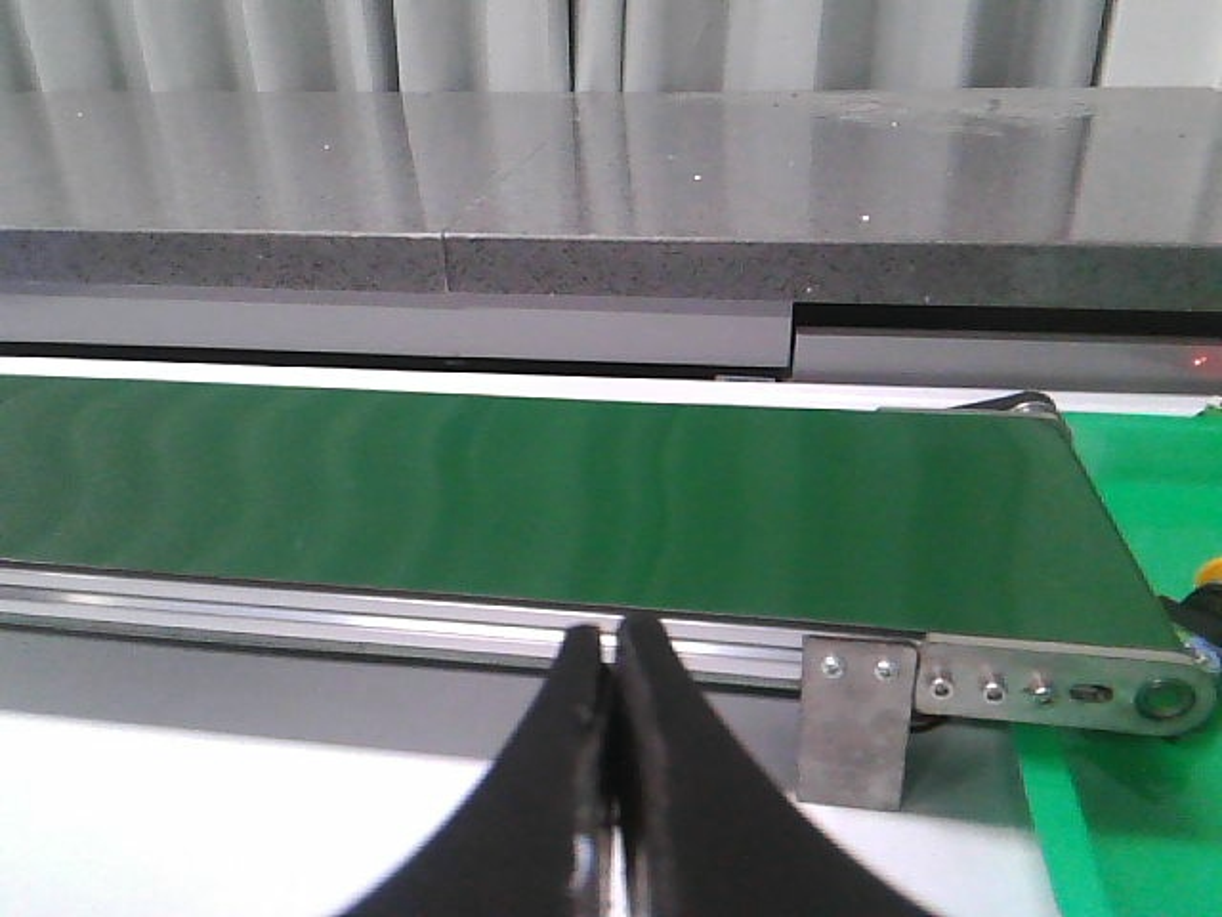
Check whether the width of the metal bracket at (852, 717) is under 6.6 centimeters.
Yes
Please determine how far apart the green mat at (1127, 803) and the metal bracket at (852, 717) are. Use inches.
3.9 inches
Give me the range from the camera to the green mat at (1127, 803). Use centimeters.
31.2 centimeters
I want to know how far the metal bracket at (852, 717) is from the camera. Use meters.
0.300 meters
